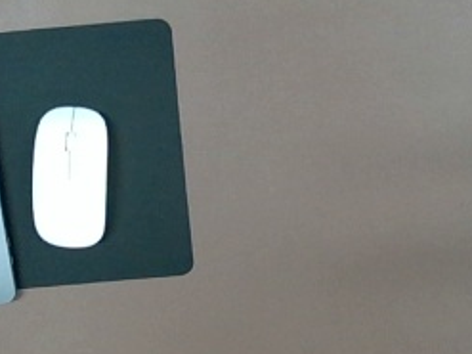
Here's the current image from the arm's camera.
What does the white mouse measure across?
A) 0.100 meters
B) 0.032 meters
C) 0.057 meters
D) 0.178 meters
C)
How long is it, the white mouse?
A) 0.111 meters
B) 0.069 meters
A)
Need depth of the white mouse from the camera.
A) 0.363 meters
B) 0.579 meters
B)
